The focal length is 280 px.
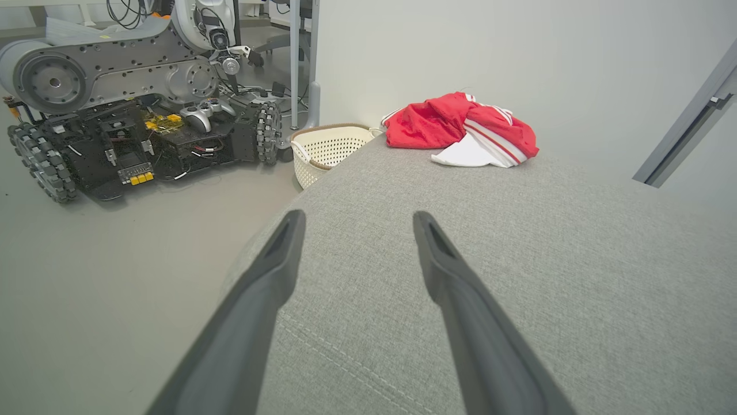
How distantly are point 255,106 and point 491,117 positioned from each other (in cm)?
81.8

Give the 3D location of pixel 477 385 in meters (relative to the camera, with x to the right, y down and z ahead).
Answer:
(0.022, 0.037, 0.055)

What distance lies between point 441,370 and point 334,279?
10.3 cm

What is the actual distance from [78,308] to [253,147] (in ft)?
1.88

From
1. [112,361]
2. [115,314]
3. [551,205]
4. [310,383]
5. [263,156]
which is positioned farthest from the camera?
[263,156]

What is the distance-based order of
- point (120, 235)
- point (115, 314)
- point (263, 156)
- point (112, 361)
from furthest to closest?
point (263, 156) → point (120, 235) → point (115, 314) → point (112, 361)

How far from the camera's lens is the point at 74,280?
1.793ft

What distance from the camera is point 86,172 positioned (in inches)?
26.04

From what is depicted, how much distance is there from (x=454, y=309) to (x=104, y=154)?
92.1 centimetres

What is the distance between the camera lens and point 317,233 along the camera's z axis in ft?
0.89

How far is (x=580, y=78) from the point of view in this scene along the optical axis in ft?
2.09

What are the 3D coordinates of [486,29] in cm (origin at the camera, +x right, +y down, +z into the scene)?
(29.0, -42.0, 68.3)

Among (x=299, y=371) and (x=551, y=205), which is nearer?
(x=299, y=371)

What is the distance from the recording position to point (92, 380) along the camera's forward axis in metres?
0.42

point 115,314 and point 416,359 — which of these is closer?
point 416,359

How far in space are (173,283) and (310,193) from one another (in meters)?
0.46

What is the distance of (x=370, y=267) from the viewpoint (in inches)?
9.58

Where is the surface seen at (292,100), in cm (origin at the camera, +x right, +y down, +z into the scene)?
(-32.2, -41.9, 118.3)

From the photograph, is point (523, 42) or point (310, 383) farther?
point (523, 42)

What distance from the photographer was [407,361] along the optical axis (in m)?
0.19

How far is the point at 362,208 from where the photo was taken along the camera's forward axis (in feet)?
0.98

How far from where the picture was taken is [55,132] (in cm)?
58.8

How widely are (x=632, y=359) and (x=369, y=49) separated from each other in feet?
2.94
